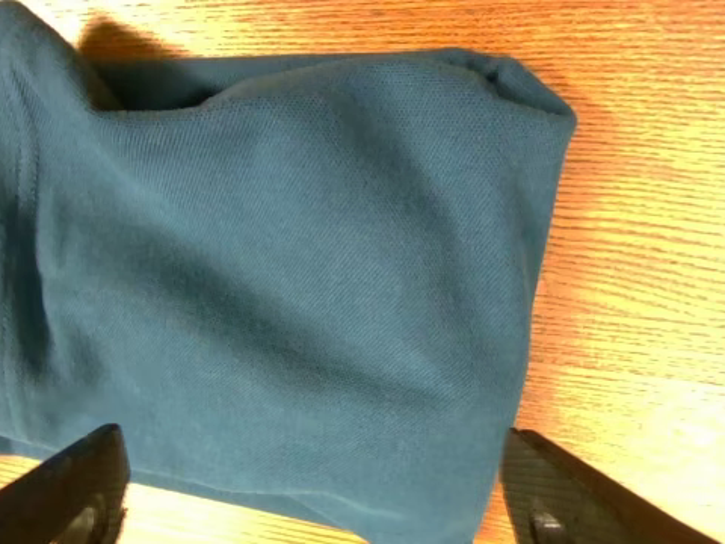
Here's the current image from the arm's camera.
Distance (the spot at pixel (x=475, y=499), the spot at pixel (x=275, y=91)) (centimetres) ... 17
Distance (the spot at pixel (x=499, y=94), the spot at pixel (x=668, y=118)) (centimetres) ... 5
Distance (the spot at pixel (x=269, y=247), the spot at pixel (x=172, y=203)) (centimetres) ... 4
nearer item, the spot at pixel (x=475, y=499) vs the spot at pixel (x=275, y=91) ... spot at pixel (x=275, y=91)
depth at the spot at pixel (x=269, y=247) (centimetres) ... 16
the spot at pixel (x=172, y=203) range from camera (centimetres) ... 16
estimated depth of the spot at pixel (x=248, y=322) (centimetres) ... 17
